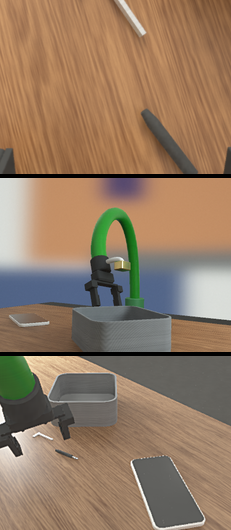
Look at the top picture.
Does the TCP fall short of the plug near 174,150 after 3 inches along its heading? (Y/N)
N

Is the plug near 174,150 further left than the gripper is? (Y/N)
N

